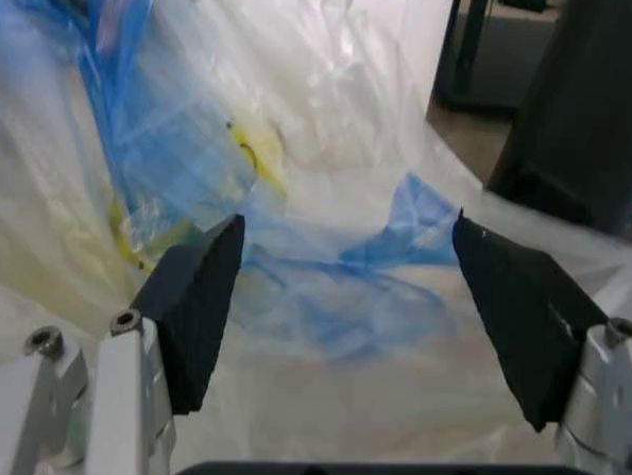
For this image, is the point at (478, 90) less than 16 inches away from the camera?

No.

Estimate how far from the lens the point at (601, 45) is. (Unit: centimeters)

Approx. 47.1 centimeters.

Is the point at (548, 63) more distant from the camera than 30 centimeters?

Yes.

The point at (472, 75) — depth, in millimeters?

Approx. 985 millimeters.

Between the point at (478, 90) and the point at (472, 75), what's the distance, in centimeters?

Approx. 5.0 centimeters.

